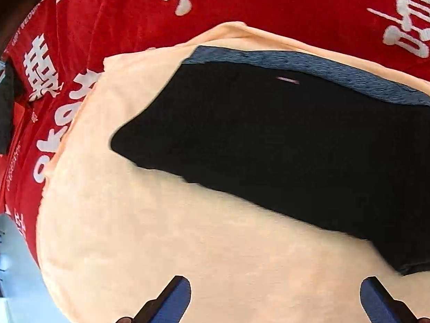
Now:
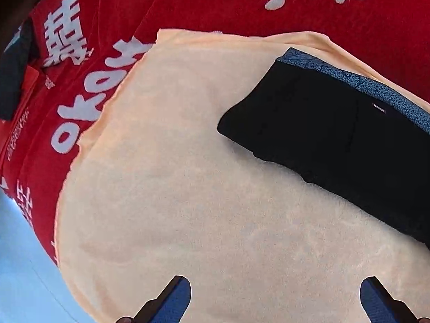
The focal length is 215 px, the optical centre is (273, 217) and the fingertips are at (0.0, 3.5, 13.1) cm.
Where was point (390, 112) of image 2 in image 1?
[305, 81]
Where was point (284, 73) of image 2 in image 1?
[186, 74]
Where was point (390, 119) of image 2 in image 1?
[307, 89]
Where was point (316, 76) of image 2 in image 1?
[218, 67]
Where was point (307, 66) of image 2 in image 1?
[206, 60]
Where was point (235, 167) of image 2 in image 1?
[135, 182]
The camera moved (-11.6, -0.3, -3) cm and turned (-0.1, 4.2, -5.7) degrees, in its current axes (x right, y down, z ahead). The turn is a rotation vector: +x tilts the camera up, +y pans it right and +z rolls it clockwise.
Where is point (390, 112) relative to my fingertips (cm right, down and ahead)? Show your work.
Match in image 1: (305, 81)
Lens distortion: too large to triangulate
Depth ≈ 22.2 cm
Right of the camera ≈ 14.9 cm
Down from the camera ≈ -13.4 cm
Offset = (right, down, depth) - fingertips = (14.9, -13.4, 22.2) - (0.0, 3.5, 13.1) = (14.9, -16.9, 9.1) cm
Between the fingers? no
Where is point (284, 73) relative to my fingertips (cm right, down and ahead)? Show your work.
Match in image 1: (186, 74)
Lens distortion: too large to triangulate
Depth ≈ 21.9 cm
Right of the camera ≈ 1.3 cm
Down from the camera ≈ -17.5 cm
Offset = (right, down, depth) - fingertips = (1.3, -17.5, 21.9) - (0.0, 3.5, 13.1) = (1.3, -21.0, 8.8) cm
Between the fingers? no
